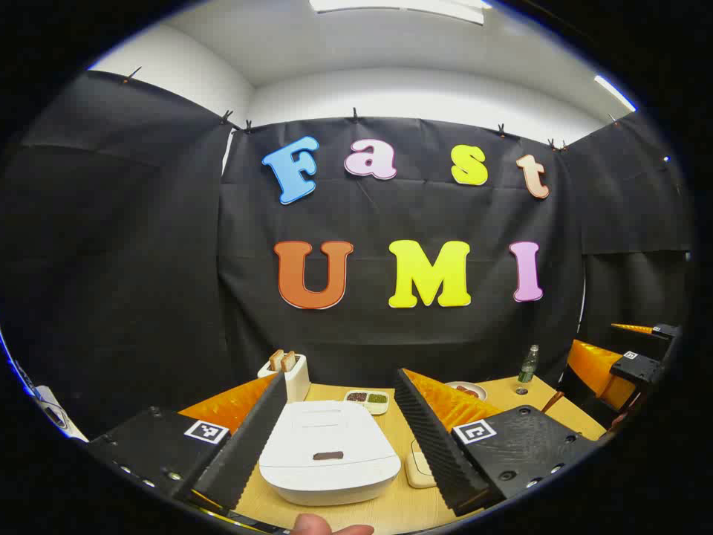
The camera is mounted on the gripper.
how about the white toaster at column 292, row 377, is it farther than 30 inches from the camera No
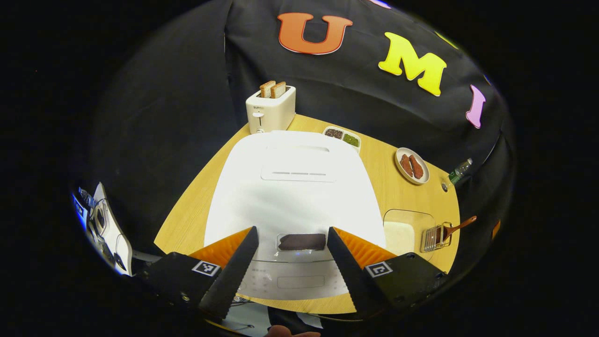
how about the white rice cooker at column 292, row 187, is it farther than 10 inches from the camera No
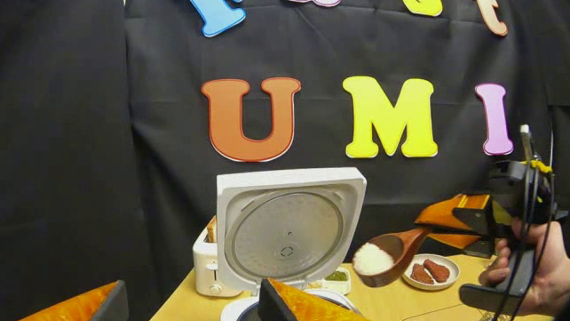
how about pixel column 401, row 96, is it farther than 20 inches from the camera Yes
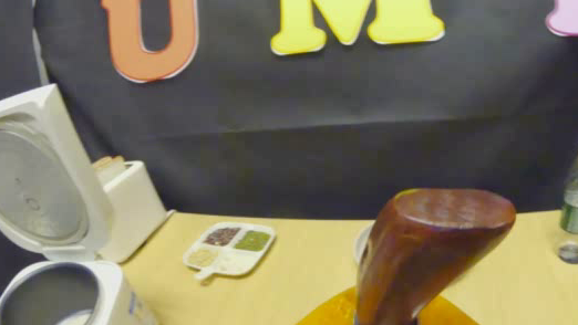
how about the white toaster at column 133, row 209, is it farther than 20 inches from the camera Yes
